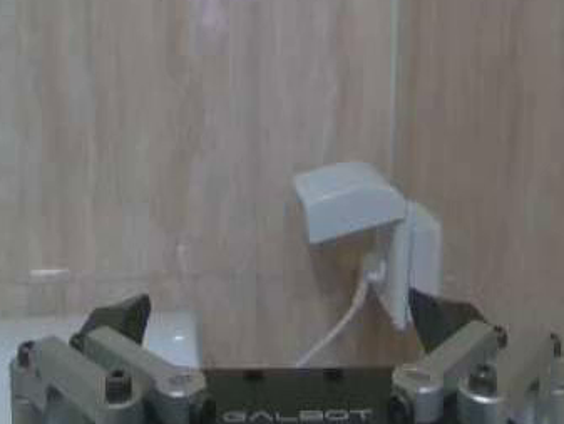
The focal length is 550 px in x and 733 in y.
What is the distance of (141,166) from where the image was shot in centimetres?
67.6

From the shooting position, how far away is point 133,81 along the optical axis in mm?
654

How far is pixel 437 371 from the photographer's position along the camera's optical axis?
141mm

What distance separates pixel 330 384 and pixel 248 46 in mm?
558

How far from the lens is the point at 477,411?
13.4 centimetres

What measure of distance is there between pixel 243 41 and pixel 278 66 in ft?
0.166

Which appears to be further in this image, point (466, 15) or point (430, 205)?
point (430, 205)

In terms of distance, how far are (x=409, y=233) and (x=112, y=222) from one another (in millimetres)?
365

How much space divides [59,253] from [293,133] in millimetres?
320

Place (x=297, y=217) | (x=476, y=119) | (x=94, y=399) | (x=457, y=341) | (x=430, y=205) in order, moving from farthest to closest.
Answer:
(x=297, y=217)
(x=430, y=205)
(x=476, y=119)
(x=457, y=341)
(x=94, y=399)

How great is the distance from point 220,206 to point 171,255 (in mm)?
79

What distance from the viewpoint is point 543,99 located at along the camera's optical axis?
42.2cm

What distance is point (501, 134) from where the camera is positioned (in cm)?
47.8

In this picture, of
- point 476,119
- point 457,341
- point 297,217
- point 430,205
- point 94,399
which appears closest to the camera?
point 94,399

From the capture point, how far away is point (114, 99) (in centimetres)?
65.6

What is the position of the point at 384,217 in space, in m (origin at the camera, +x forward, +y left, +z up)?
(0.591, -0.109, -0.003)

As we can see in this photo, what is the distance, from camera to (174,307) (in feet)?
2.345

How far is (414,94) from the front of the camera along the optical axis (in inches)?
25.46

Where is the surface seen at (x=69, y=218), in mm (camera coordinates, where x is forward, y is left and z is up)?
(675, 270, -6)

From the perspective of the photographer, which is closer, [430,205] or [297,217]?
[430,205]

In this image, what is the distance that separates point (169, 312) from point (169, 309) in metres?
0.061

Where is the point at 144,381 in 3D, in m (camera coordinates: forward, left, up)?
(0.137, 0.034, -0.031)

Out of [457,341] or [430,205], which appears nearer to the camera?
[457,341]
